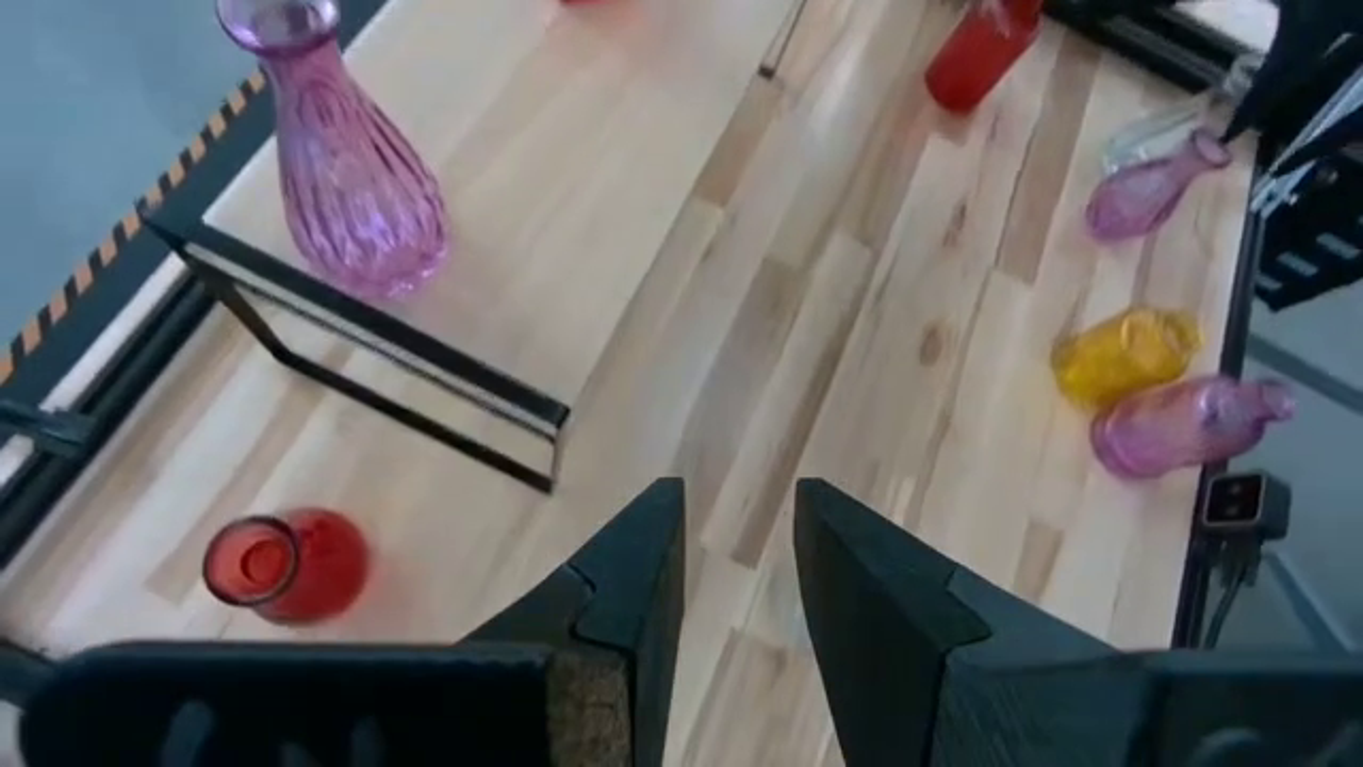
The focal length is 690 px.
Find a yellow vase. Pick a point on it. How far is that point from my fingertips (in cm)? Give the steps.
Where the fingertips would meet: pixel (749, 510), depth ~ 11.0 cm
Yellow vase: pixel (1129, 354), depth ~ 50.7 cm
Ahead = object depth - fingertip depth = 50.7 - 11.0 = 39.7 cm
Right of the fingertips ~ 31.9 cm
Down from the fingertips ~ -4.5 cm
Straight-line distance = sqrt(ahead**2 + right**2 + down**2) = sqrt(39.7**2 + 31.9**2 + (-4.5)**2) = 51.1 cm
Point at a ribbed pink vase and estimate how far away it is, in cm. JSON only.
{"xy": [363, 190], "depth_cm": 27.8}
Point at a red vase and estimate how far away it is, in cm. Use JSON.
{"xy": [987, 43], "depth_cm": 56.8}
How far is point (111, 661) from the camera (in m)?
0.03
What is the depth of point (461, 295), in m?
0.34
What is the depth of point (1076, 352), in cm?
55.3
